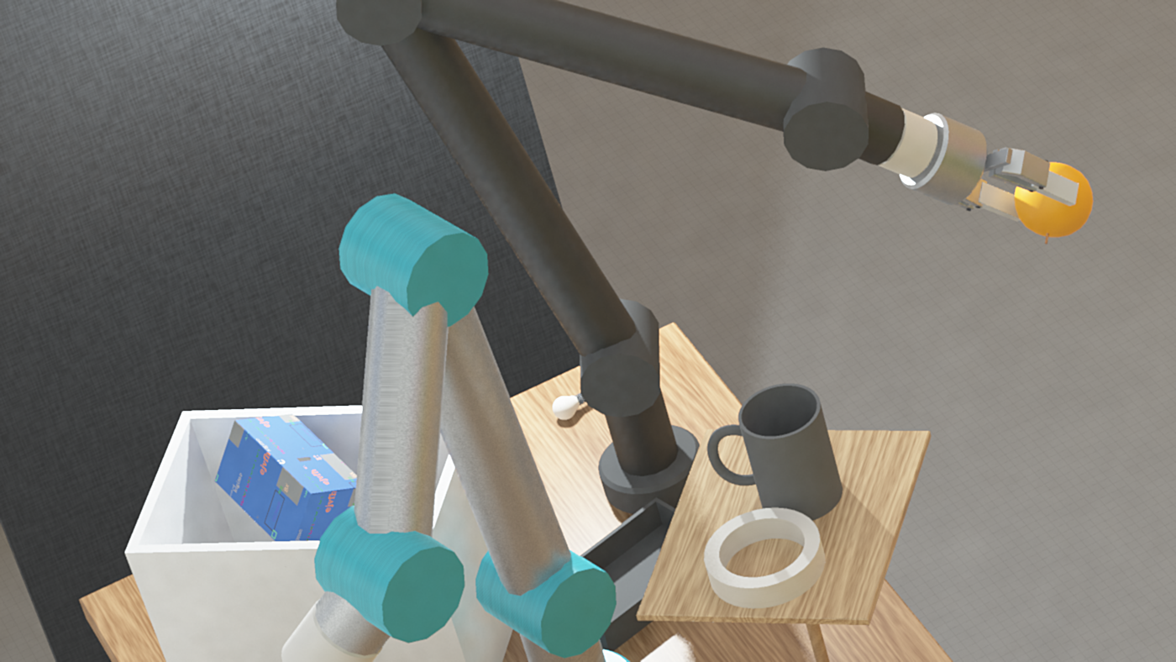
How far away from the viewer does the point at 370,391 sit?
14.476ft

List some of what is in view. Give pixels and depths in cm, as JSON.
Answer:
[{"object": "mug", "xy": [784, 450], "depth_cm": 444.8}, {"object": "bulb", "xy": [567, 406], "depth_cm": 514.6}]

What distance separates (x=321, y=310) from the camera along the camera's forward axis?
5.511 meters

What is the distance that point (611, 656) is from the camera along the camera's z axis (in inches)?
189.65

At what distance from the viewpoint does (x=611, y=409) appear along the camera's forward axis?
194.52 inches

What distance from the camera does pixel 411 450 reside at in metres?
4.391

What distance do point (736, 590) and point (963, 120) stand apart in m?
2.396

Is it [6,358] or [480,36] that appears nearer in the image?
[480,36]

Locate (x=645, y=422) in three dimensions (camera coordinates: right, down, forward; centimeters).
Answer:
(5.6, 8.8, 497.0)

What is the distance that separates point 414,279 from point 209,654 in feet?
2.050

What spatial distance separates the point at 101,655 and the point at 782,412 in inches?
53.12

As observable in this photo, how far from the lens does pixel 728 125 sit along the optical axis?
6.846 m

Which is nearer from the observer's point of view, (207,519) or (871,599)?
(871,599)

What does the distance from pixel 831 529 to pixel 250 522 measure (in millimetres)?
757

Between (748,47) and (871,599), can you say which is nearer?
(871,599)

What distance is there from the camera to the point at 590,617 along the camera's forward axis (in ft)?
15.408

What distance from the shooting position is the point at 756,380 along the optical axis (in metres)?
6.418

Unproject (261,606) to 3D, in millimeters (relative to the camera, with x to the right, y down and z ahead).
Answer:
(-305, 257, 4810)
